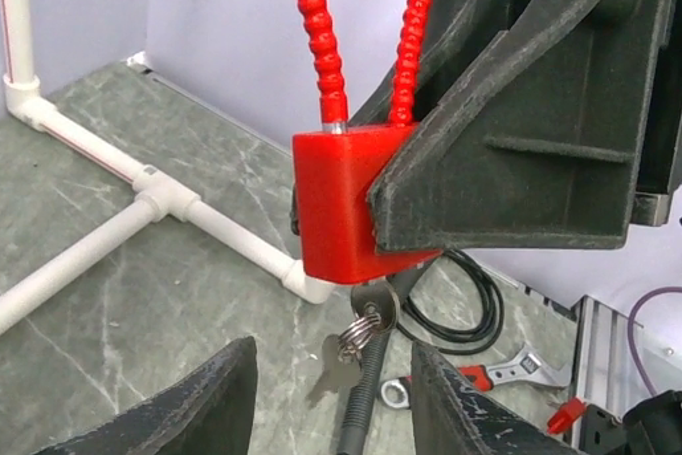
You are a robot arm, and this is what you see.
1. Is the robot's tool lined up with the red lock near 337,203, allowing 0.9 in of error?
No
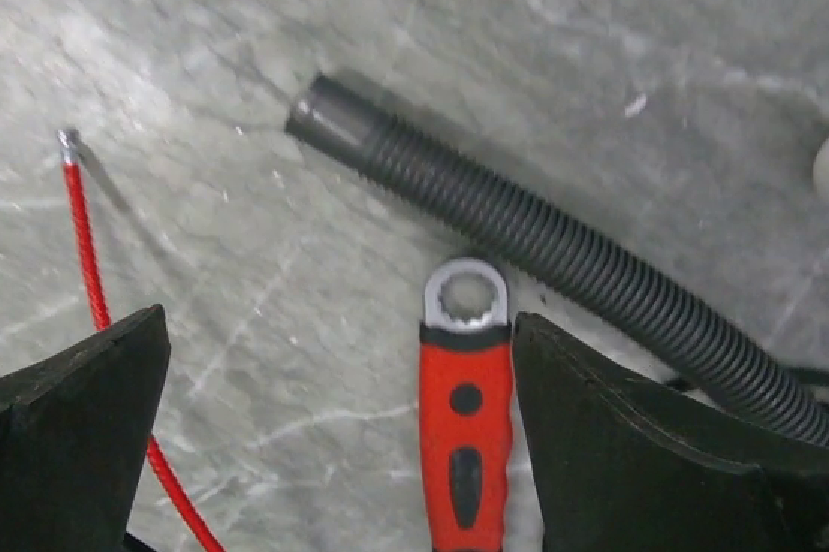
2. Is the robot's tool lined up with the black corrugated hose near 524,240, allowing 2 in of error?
No
